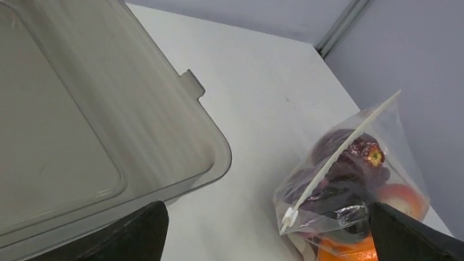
The camera is separated from the pale zip strip at (328, 164) by 347 mm.
The left-right offset of the pale zip strip at (328, 164) with respect to the end effector is 54 mm to the right.
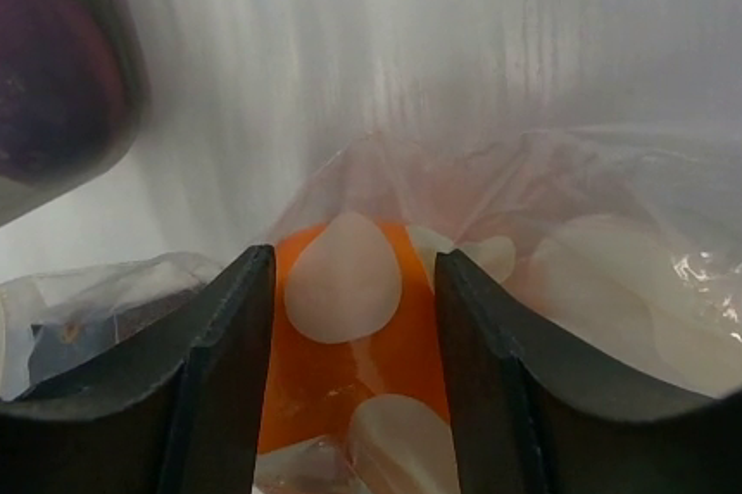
The camera is separated from the orange at (380, 346) by 149 mm.
The left-right offset of the orange at (380, 346) with respect to the end effector is 6 mm to the right.
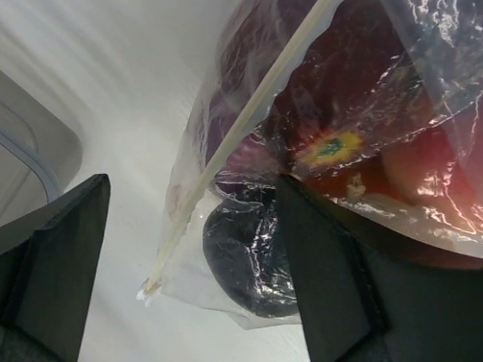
The camera is separated from the dark red fruit at (336, 74) by 133 mm.
The left-right offset of the dark red fruit at (336, 74) with respect to the end effector is 52 mm to the right.
